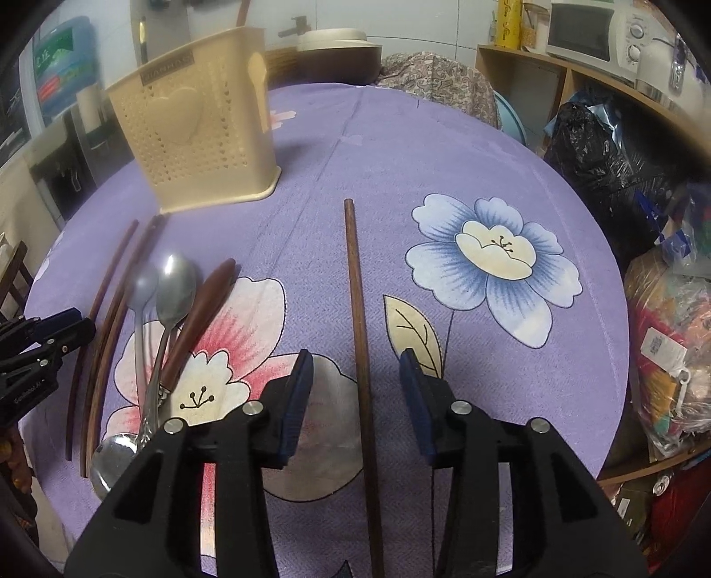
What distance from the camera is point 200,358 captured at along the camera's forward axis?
13.4 centimetres

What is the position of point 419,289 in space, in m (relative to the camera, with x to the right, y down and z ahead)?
(0.038, 0.001, 0.161)

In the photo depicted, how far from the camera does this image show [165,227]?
0.213 m

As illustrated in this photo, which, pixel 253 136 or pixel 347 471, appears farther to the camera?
pixel 253 136

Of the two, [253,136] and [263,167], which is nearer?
[253,136]

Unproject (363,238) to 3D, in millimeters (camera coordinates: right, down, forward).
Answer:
(5, -34, 191)

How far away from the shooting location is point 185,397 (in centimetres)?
11.9

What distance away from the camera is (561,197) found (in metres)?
0.232

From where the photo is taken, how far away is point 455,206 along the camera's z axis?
21.4 cm

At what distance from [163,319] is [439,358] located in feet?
0.557

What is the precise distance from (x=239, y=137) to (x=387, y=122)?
24.6cm

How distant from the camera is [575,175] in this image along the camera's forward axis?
0.413m

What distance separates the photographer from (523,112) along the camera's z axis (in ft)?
2.773

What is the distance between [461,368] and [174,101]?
271 millimetres

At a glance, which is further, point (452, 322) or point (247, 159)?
point (247, 159)

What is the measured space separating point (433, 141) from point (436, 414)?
32.2cm

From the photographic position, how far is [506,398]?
11.6 centimetres

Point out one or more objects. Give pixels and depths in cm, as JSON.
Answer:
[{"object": "dark chopstick", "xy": [355, 284], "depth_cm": 16.3}]
